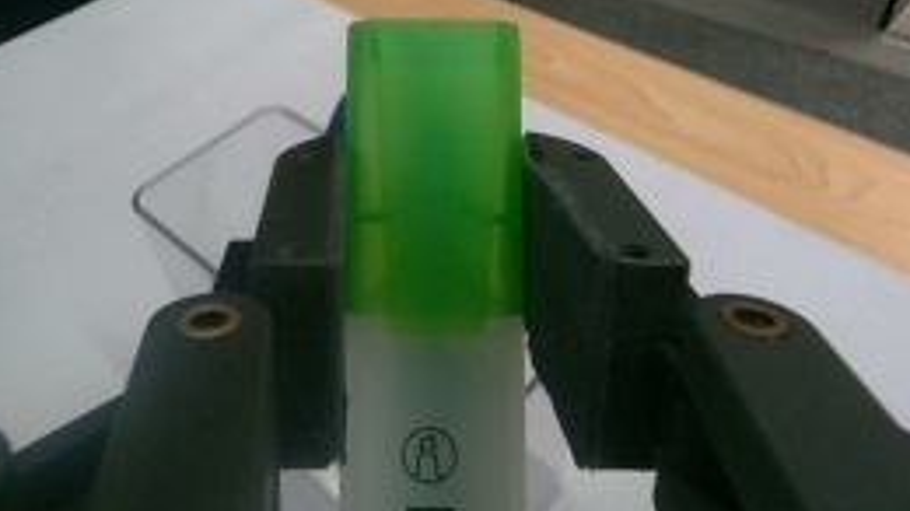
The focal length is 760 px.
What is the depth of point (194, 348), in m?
0.066
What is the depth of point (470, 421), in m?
0.081
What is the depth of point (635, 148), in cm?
36.4
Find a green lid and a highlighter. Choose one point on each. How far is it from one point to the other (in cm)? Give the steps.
Green lid: pixel (432, 68), depth ~ 8.8 cm
Highlighter: pixel (432, 278), depth ~ 8.5 cm
Gap in the image plane ~ 2.4 cm
Depth gap = 8.8 - 8.5 = 0.3 cm
Straight-line distance = sqrt(gap in the image plane**2 + depth gap**2) = sqrt(2.4**2 + 0.3**2) = 2.4 cm
